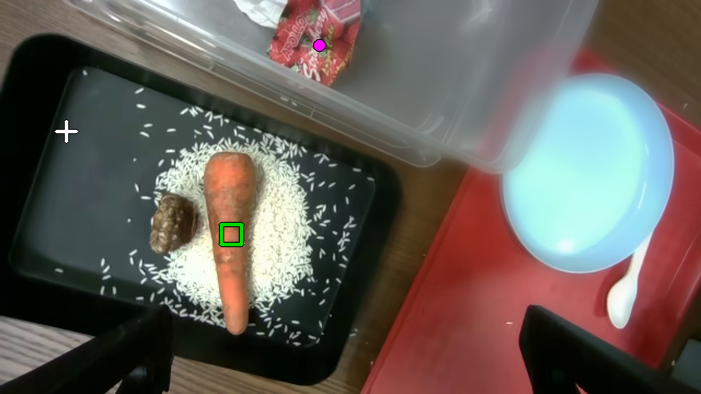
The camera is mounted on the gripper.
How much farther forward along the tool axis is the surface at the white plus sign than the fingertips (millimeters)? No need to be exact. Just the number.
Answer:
181
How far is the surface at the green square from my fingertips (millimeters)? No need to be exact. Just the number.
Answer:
185
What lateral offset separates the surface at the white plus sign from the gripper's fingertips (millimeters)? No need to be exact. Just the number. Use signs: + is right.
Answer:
-208
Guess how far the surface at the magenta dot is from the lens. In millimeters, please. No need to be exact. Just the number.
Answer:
263
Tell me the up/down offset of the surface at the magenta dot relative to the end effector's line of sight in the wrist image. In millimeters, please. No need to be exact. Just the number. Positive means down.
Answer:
-58
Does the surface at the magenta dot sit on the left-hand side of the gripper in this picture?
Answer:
Yes
